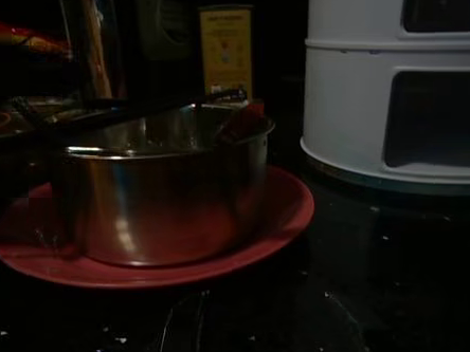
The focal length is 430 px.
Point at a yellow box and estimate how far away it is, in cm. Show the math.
Location: (224, 50)
Endpoints: (201, 51), (250, 52)
Size in the image = √((250 - 201)² + (52 - 51)²) = 49 px
Real size ≈ 6.8 cm
Distance from the camera = focal length × real size / size in the image = 430 × 6.8 / 49 = 59.7 cm
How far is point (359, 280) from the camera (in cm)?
24.3
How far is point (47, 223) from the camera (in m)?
0.286
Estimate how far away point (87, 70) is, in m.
0.556
